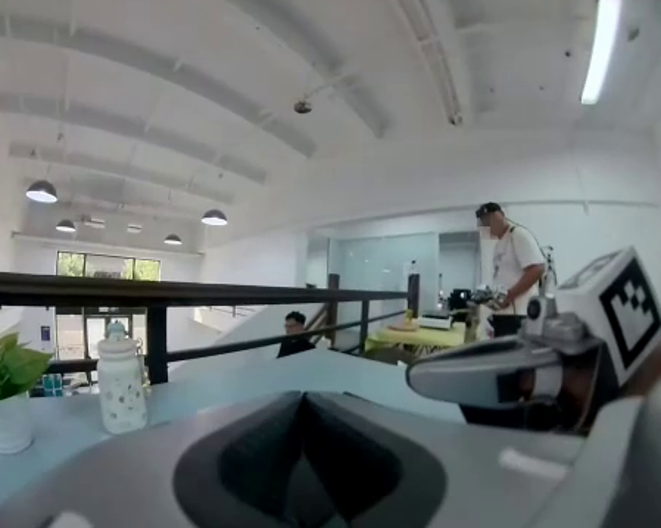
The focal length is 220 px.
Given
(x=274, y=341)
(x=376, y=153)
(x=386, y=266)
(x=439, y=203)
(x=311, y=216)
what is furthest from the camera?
(x=386, y=266)

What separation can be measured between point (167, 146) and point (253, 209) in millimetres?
2469

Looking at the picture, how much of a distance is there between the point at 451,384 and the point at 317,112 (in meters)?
4.01

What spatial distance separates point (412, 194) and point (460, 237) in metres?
2.79

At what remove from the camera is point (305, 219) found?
174.65 inches

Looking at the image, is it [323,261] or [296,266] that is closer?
[296,266]

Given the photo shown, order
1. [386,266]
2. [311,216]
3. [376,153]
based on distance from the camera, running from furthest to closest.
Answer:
[386,266] → [311,216] → [376,153]

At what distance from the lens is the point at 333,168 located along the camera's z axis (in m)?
4.20

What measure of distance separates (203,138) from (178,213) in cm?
290.4

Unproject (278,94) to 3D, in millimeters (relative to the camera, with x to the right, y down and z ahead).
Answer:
(-688, -2568, 2867)

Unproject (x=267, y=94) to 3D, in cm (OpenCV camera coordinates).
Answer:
(-86.3, -258.0, 284.3)

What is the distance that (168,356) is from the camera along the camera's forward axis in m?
0.54

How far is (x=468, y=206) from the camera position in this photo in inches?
118.63

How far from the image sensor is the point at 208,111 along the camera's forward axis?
2.91 metres

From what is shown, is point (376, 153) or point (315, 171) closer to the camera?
point (376, 153)

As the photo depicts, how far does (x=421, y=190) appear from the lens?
3.35 m

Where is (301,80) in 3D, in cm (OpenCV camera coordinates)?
(-32.2, -256.6, 261.1)

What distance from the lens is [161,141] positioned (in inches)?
122.48

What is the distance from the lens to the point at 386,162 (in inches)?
145.08

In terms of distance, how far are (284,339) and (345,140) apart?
407.5 cm

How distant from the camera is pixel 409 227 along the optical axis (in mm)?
4863

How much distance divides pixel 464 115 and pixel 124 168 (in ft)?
20.67

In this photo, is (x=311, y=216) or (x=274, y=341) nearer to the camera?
(x=274, y=341)
